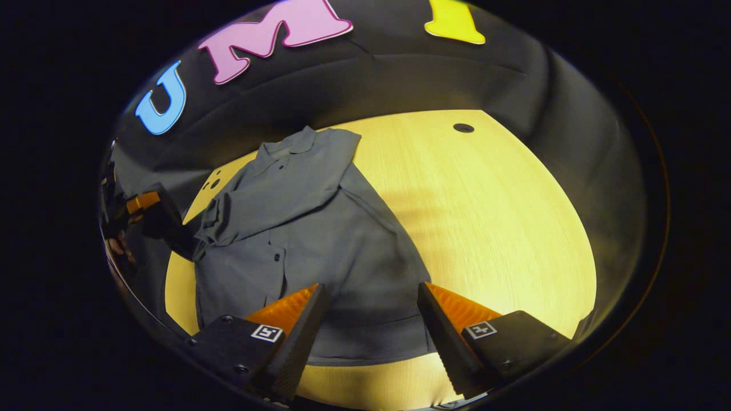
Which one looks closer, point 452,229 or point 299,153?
point 452,229

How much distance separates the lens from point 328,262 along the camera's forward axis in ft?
0.775

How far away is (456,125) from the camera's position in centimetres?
39.8

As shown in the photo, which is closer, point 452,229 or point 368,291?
point 368,291

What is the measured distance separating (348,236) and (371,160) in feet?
0.644

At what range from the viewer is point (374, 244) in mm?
238

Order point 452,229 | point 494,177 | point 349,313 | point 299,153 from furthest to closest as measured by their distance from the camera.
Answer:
point 299,153, point 494,177, point 452,229, point 349,313

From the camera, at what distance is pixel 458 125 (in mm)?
396

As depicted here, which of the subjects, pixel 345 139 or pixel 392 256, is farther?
pixel 345 139

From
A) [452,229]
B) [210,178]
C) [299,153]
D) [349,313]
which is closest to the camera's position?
[349,313]

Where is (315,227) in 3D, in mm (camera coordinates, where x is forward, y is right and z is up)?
(284, -82, -31)

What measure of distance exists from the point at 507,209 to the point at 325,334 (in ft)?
1.082

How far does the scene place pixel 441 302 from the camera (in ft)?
0.337

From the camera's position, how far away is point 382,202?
0.270 metres

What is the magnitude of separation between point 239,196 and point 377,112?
468 millimetres

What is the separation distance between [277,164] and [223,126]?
266 millimetres

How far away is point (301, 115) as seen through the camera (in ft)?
1.464

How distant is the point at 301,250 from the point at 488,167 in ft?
1.222

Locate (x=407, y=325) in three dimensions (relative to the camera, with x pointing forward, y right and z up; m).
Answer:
(0.166, 0.046, -0.147)

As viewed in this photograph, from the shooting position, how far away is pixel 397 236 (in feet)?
0.714

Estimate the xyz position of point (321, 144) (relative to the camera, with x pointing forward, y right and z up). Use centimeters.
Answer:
(43.8, -11.6, 19.3)

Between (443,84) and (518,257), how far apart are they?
0.505 meters

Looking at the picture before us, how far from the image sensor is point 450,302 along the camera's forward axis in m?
0.100
